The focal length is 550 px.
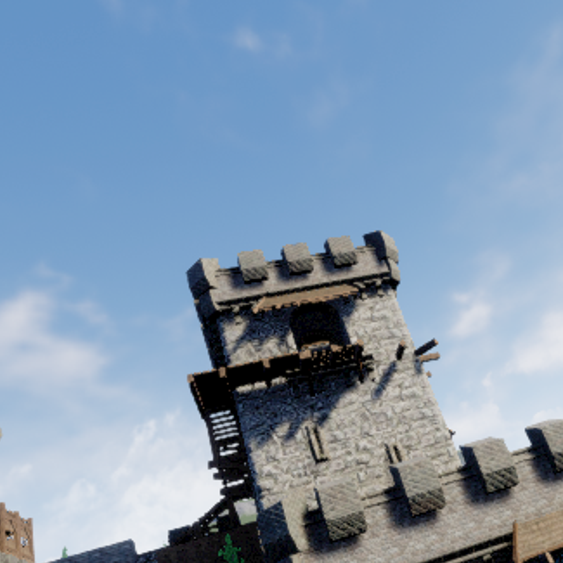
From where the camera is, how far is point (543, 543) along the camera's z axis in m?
16.9

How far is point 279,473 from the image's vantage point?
25.3 m

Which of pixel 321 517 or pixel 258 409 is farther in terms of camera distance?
pixel 258 409

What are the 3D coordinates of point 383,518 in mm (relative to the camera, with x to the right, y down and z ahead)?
(3583, 8452, 18339)

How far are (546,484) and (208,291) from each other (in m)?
19.5

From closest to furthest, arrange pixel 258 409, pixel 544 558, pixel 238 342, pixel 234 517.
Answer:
pixel 544 558, pixel 258 409, pixel 238 342, pixel 234 517

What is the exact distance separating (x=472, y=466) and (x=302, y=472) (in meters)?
8.80

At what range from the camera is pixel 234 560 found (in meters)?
24.9

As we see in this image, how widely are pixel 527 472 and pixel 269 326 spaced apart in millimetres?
15567

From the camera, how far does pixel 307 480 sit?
25011mm

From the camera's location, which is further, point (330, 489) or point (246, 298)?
point (246, 298)

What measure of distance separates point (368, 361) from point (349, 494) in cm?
1060

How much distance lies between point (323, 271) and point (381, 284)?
345cm

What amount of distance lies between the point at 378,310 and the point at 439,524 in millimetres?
14327

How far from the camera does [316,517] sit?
18.5 metres

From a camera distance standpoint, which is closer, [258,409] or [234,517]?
[258,409]

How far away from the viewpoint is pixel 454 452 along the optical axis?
2550cm

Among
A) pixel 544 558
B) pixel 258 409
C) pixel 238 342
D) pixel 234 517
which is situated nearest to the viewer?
pixel 544 558

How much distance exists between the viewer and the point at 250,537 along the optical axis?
3073 cm

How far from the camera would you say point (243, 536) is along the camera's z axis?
101 ft

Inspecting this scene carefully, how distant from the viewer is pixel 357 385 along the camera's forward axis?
27.9 meters

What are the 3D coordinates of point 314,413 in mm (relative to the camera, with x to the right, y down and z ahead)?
(1699, 6649, 27060)

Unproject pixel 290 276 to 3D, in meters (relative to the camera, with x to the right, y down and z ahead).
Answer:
(0.69, -0.06, 31.56)
